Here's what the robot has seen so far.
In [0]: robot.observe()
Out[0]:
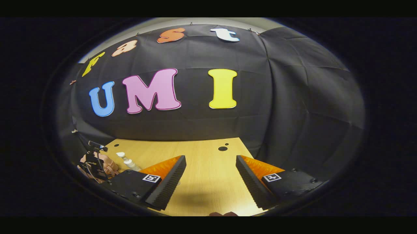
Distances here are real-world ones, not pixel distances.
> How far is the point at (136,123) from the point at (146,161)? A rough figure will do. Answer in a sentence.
The estimated distance from the point at (146,161) to the point at (136,123) is 31 centimeters.
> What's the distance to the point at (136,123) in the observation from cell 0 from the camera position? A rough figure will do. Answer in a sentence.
The scene depth at the point at (136,123) in the observation from cell 0 is 60 centimeters.
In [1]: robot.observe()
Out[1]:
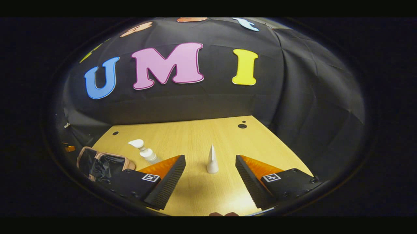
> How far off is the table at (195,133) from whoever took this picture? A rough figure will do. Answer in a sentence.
Seen from the camera, the table at (195,133) lies at a depth of 56 centimeters.
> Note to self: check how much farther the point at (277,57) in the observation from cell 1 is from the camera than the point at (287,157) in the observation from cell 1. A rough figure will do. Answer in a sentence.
The depth of the point at (277,57) in the observation from cell 1 minus the depth of the point at (287,157) in the observation from cell 1 comes out to 17 centimeters.
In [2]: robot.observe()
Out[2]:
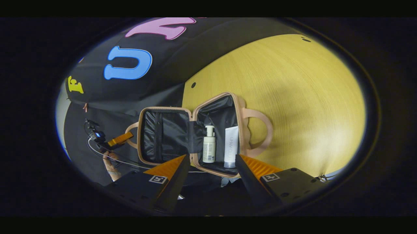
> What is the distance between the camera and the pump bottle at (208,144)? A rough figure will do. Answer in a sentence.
From where the picture was taken, the pump bottle at (208,144) is about 37 centimeters away.
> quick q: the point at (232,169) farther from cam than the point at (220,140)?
No
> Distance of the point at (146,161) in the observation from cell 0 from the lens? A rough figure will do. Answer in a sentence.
The point at (146,161) in the observation from cell 0 has a depth from the camera of 48 centimeters.
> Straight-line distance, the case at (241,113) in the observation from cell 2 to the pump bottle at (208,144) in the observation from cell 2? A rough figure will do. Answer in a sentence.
In the real scene, the case at (241,113) in the observation from cell 2 and the pump bottle at (208,144) in the observation from cell 2 are separated by 18 centimeters, point to point.
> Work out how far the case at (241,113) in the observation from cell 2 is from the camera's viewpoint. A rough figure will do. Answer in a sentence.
Measured from the camera, the case at (241,113) in the observation from cell 2 is 27 centimeters away.
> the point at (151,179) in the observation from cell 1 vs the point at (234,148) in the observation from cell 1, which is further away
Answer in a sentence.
Of the point at (151,179) in the observation from cell 1 and the point at (234,148) in the observation from cell 1, the camera is farther from the point at (234,148) in the observation from cell 1.
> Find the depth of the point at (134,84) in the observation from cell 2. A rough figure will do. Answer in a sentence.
The estimated depth of the point at (134,84) in the observation from cell 2 from the camera is 50 centimeters.
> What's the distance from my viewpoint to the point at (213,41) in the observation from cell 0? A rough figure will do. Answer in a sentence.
The picture puts the point at (213,41) in the observation from cell 0 at a depth of 50 centimeters.
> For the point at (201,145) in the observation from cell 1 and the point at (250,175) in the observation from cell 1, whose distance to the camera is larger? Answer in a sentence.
Between the point at (201,145) in the observation from cell 1 and the point at (250,175) in the observation from cell 1, the more distant from the lens is the point at (201,145) in the observation from cell 1.
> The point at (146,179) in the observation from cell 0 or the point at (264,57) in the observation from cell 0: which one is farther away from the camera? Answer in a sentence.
Between the point at (264,57) in the observation from cell 0 and the point at (146,179) in the observation from cell 0, the one that lies farther from the camera is the point at (264,57) in the observation from cell 0.
